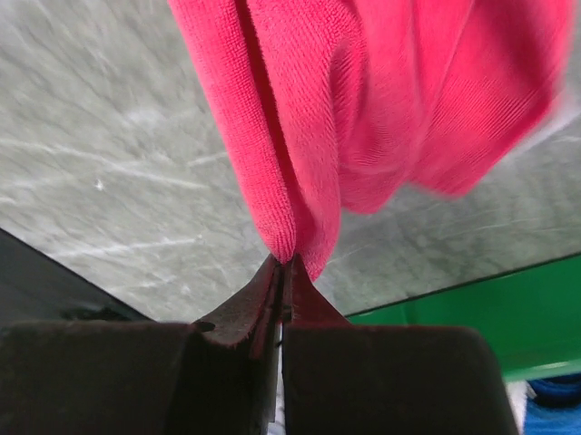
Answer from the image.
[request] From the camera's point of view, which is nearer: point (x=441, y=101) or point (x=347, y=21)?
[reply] Point (x=347, y=21).
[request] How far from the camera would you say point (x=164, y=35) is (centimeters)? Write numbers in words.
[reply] Thirteen centimetres.
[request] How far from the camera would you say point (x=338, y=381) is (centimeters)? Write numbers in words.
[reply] Three centimetres.
